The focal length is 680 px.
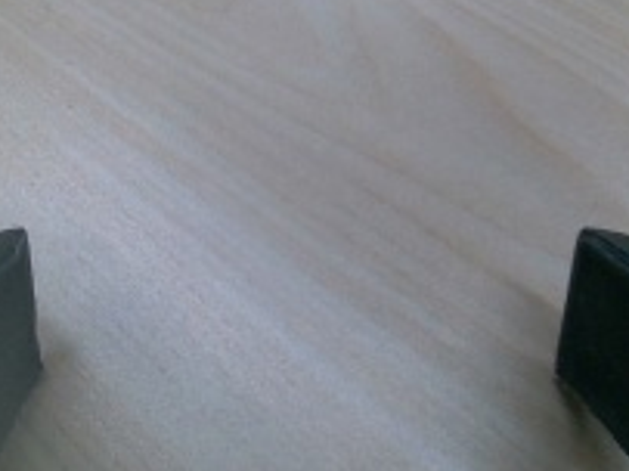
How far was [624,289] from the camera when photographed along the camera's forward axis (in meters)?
0.082

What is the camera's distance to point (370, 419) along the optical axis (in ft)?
0.336

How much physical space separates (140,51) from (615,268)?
9.4cm

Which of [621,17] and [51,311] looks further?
[621,17]

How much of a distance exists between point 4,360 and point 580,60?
0.386 feet

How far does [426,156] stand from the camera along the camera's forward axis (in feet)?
0.408

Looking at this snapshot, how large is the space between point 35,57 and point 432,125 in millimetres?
79

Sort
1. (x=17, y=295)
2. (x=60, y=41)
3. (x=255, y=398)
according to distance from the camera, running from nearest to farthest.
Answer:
1. (x=17, y=295)
2. (x=255, y=398)
3. (x=60, y=41)

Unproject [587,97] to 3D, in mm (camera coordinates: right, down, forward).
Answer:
(51, -26, 133)

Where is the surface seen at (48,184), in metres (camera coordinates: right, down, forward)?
(-0.048, -0.009, 0.116)

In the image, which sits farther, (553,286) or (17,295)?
(553,286)

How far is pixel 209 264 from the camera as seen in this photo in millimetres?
112

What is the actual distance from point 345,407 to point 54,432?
0.044 meters

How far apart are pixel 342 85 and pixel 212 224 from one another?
1.51 inches

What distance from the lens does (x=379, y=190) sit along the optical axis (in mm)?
120

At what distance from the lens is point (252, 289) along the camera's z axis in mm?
110

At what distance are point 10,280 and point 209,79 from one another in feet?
0.207

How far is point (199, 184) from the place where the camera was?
0.388ft

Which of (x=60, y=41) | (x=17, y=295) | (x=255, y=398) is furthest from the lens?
(x=60, y=41)

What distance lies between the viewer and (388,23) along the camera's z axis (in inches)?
5.45

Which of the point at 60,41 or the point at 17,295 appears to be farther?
the point at 60,41

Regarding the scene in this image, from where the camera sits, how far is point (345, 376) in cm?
10.5

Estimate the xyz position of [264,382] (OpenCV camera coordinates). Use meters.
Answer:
(-0.008, 0.023, 0.104)
